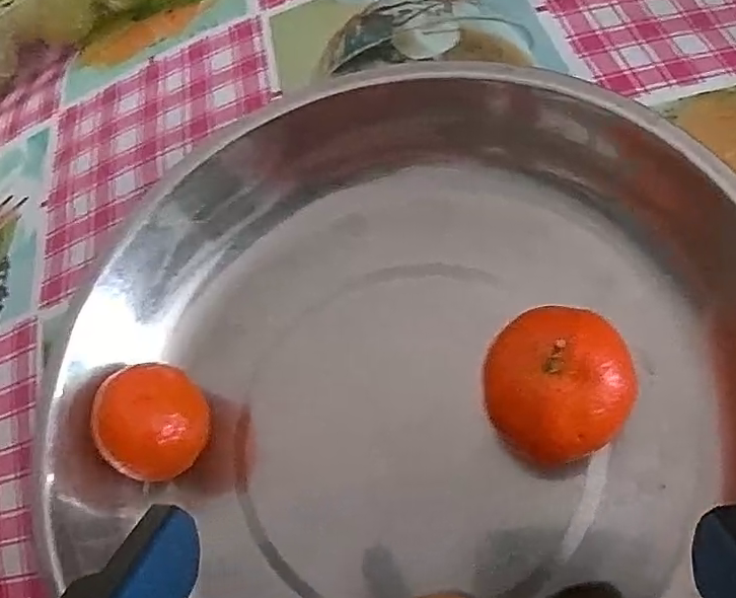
Q: I'd like to know the distance between pixel x=538, y=357 and pixel x=465, y=455. Report lengths in inches.
A: ~1.8 inches
Q: Pixel x=528, y=230 to pixel x=682, y=94, how far? Report lengths in inches.
A: I'd say 3.4 inches.
Q: Tell me how far into the scene pixel x=538, y=357 sits, measured from the camera. Report lengths in inches.
A: About 5.7 inches.
Q: With pixel x=465, y=455 as zero, what's the depth of pixel x=682, y=94? Report lengths in inches.
A: Depth difference is 1.2 inches.
Q: Out of pixel x=9, y=583 and pixel x=547, y=351, which is closer in?
A: Closer: pixel x=547, y=351
Q: Does pixel x=528, y=230 sit beyond the 5 inches mark from the camera? Write 1 for yes and 0 for no.
A: 1
Q: Please tell me the depth of pixel x=12, y=557 as seen from the camera. Report lengths in inches.
A: 8.0 inches from the camera.
